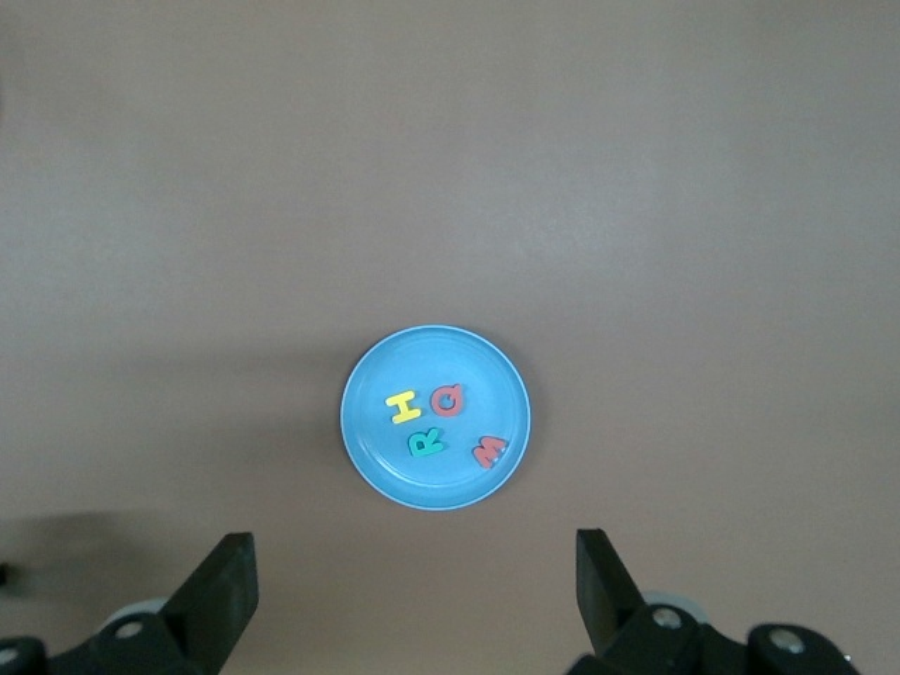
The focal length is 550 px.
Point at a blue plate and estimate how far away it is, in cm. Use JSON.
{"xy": [436, 411], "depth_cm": 58.0}
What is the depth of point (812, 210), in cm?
55.5
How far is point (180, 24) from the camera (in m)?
0.549
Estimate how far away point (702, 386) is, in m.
0.580
